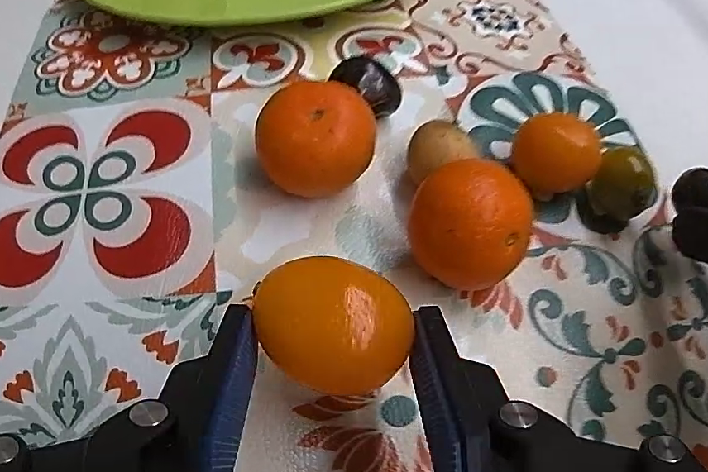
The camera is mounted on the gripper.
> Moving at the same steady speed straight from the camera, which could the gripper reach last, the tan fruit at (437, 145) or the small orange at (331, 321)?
The tan fruit.
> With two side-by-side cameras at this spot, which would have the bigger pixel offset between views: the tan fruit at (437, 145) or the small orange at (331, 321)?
The small orange.
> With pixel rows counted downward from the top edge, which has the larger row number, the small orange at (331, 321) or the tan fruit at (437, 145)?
The small orange.
